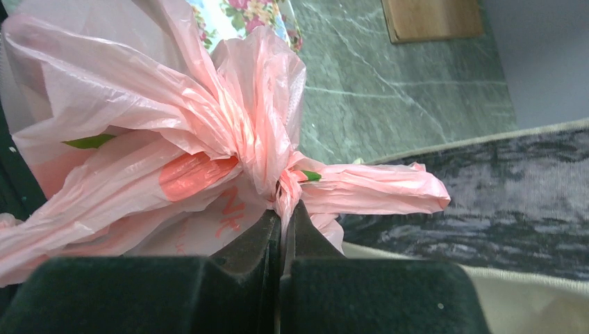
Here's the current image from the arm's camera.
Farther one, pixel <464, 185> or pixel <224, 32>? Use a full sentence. Of pixel <464, 185> and pixel <224, 32>, the camera is farther from pixel <224, 32>.
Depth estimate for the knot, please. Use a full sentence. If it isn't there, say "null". The distance between the camera and the knot comes out to 4.5 inches.
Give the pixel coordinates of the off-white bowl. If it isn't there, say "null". null
